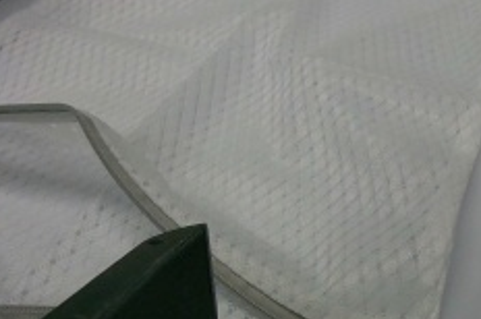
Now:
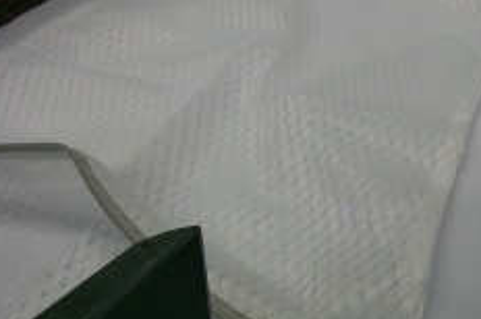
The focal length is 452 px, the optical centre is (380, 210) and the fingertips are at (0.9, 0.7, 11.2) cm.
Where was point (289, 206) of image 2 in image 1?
[304, 174]
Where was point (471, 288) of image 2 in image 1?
out of view
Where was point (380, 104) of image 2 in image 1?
[401, 69]
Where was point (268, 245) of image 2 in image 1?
[282, 214]
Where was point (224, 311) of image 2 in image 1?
[235, 282]
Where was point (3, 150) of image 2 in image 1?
[9, 111]
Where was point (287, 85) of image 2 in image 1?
[303, 49]
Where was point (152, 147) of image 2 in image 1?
[163, 112]
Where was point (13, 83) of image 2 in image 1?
[25, 47]
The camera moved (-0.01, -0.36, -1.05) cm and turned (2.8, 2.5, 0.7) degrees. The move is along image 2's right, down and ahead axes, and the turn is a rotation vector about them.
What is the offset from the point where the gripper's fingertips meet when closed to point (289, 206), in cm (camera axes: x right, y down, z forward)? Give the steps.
Match in image 1: (304, 174)
Lens distortion: small
Corrected for the turn = (304, 174) rotated by (-2.8, -2.5, -0.7) degrees = (283, 197)
Shift in y = 197 - 206 = -9 px, too small to triangulate
Estimated depth ≈ 19.8 cm
Right of the camera = (x - centre x) * depth / focal length = (289 - 380) * 19.8 / 452 = -4.0 cm
Down from the camera = (y - centre y) * depth / focal length = (206 - 210) * 19.8 / 452 = -0.2 cm
From the fingertips = (right, down, depth) - fingertips = (-4.0, -0.2, 19.8) - (0.9, 0.7, 11.2) = (-4.9, -0.9, 8.6) cm
Between the fingers? no
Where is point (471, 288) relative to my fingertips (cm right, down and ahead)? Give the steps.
Match in image 1: out of view, so can't triangulate
Estimated depth ≈ 17.5 cm
Right of the camera = (x - centre x) * depth / focal length = (471 - 380) * 17.5 / 452 = 3.5 cm
Down from the camera = (y - centre y) * depth / focal length = (288 - 210) * 17.5 / 452 = 3.0 cm
From the fingertips = (right, down, depth) - fingertips = (3.5, 3.0, 17.5) - (0.9, 0.7, 11.2) = (2.6, 2.3, 6.3) cm
Between the fingers? no
